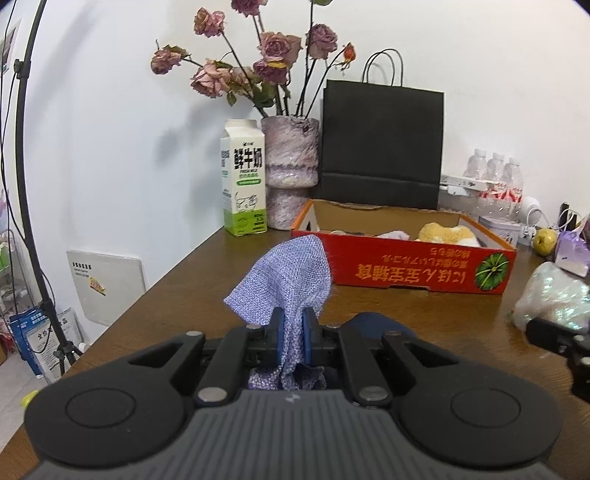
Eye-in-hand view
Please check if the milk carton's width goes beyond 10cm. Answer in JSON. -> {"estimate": false}
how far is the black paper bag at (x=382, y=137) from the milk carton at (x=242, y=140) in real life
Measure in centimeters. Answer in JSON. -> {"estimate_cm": 27.7}
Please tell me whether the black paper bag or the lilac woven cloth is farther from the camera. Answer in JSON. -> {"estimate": "black paper bag"}
